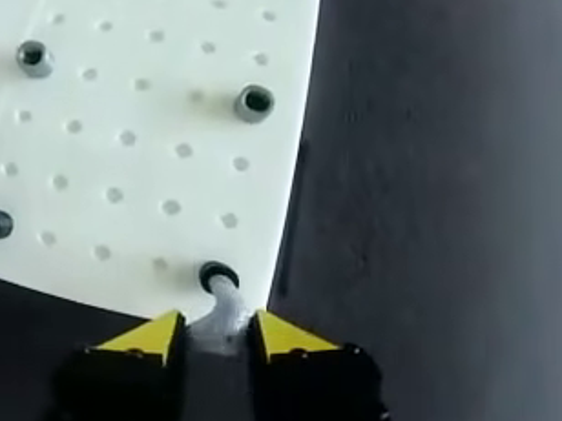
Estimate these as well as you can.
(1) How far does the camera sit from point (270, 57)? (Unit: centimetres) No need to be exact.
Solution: 14
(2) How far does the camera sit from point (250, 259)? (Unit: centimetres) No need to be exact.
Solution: 14
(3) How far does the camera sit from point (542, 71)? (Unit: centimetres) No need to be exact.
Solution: 20
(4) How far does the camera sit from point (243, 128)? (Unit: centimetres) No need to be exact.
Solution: 14
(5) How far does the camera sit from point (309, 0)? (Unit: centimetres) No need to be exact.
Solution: 14
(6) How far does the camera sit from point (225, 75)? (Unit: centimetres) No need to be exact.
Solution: 13
